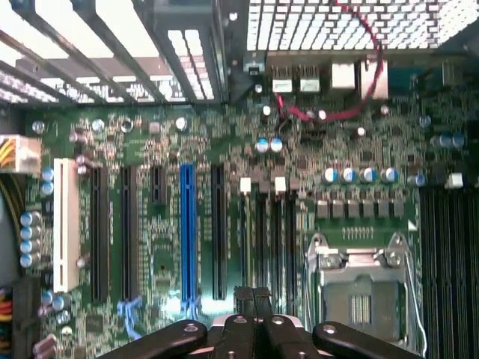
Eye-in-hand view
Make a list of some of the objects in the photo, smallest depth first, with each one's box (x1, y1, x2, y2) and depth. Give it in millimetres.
- white expansion slot: [53, 159, 80, 292], 194 mm
- blue capacitor: [41, 290, 54, 307], 196 mm
- blue capacitor: [40, 182, 54, 196], 198 mm
- blue capacitor: [41, 168, 54, 182], 199 mm
- blue capacitor: [341, 168, 356, 183], 199 mm
- blue capacitor: [359, 168, 376, 183], 199 mm
- blue capacitor: [255, 138, 269, 153], 199 mm
- blue capacitor: [381, 168, 398, 183], 199 mm
- blue expansion slot: [180, 164, 198, 311], 199 mm
- blue capacitor: [452, 132, 466, 148], 200 mm
- green computer motherboard: [27, 93, 475, 359], 200 mm
- black expansion slot: [150, 165, 167, 205], 201 mm
- black expansion slot: [89, 168, 109, 303], 201 mm
- blue capacitor: [408, 174, 426, 187], 201 mm
- black memory slot: [210, 164, 228, 300], 202 mm
- black memory slot: [285, 191, 298, 316], 203 mm
- black expansion slot: [254, 194, 267, 287], 204 mm
- black memory slot: [270, 198, 282, 313], 204 mm
- black expansion slot: [120, 166, 139, 301], 204 mm

